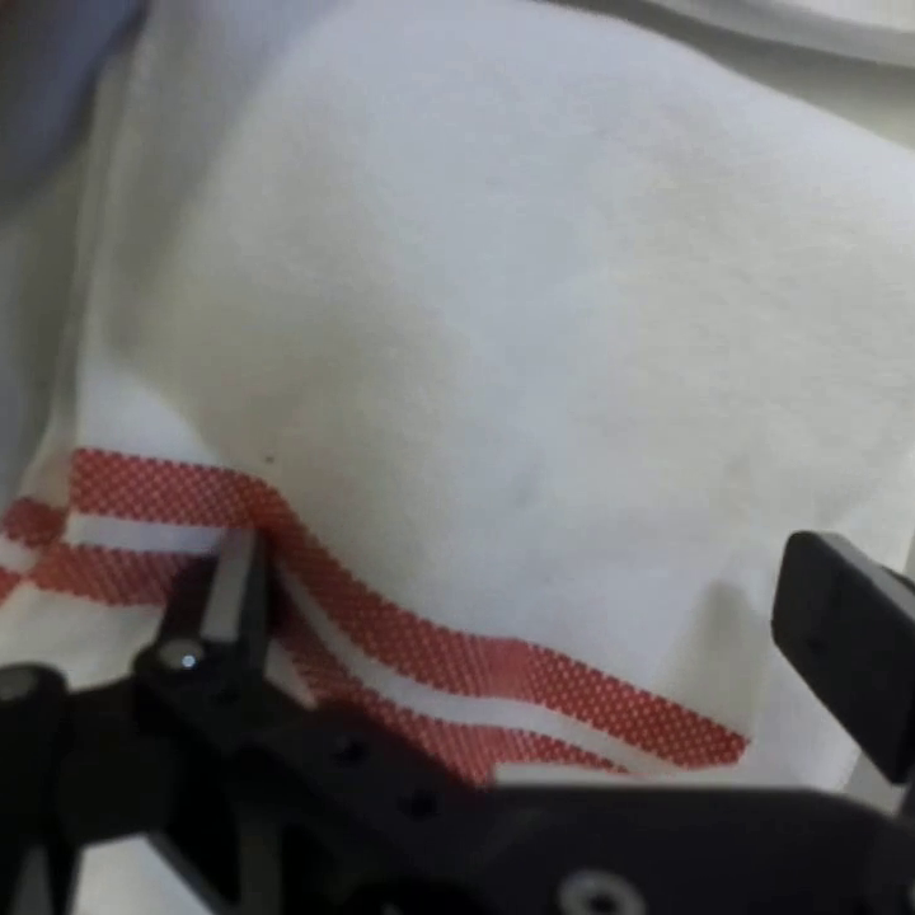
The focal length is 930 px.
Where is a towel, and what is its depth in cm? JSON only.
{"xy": [547, 329], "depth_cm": 14.5}
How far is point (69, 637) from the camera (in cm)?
15.2
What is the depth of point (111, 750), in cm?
10.8
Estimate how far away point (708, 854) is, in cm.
8.8
